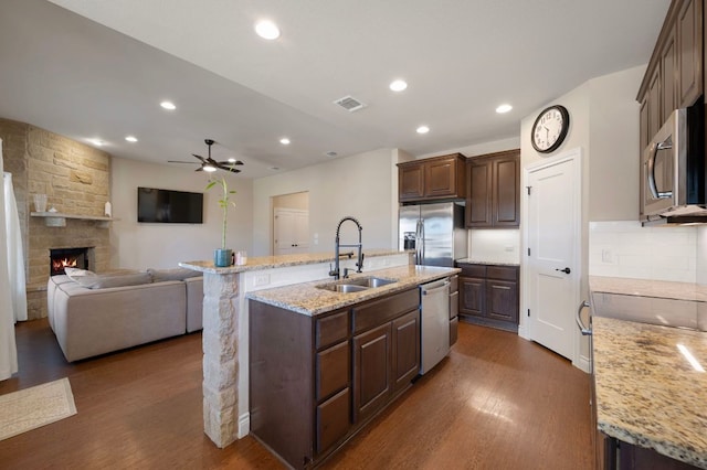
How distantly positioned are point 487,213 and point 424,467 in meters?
3.45

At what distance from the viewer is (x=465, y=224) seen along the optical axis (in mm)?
4441

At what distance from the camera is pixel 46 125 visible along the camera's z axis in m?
4.15

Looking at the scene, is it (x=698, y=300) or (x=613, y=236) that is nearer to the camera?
(x=698, y=300)

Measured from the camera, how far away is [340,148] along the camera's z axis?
201 inches

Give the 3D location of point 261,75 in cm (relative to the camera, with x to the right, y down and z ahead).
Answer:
(-83, -143, 254)

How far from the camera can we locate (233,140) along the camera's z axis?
15.4 ft

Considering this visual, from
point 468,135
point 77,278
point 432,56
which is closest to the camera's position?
point 432,56

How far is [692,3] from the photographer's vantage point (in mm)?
1317

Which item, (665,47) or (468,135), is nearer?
(665,47)

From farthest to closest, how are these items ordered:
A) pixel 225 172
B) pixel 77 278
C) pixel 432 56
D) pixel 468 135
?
pixel 225 172 → pixel 468 135 → pixel 77 278 → pixel 432 56

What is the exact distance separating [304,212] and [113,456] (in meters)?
6.99

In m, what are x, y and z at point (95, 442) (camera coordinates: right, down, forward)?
(-1.64, 1.32, 1.80)

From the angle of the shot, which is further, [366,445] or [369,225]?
[369,225]

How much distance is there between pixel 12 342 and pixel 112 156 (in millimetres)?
4364

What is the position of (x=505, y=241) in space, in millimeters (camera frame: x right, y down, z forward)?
(2345, 94, 4371)

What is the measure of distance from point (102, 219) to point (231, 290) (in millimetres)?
5121

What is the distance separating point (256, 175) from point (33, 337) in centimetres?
502

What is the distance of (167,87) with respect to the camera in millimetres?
2969

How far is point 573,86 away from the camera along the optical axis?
9.09ft

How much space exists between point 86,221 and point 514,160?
7.21m

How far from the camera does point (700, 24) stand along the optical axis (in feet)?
4.01

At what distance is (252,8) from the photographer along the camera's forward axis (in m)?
1.79
